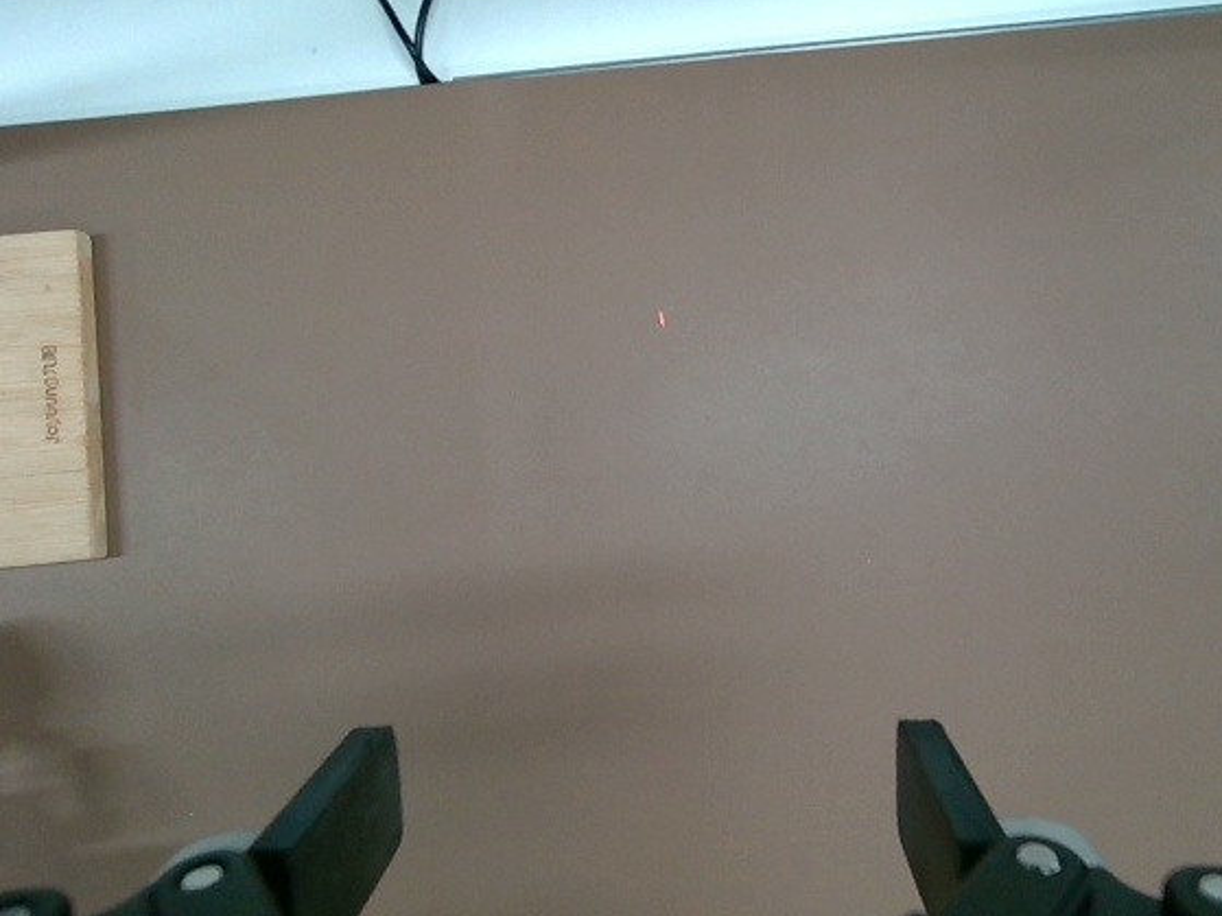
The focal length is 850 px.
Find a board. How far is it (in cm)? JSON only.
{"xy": [49, 396], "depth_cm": 59.5}
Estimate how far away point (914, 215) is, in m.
0.625
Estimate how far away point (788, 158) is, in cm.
62.8
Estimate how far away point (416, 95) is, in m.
0.630
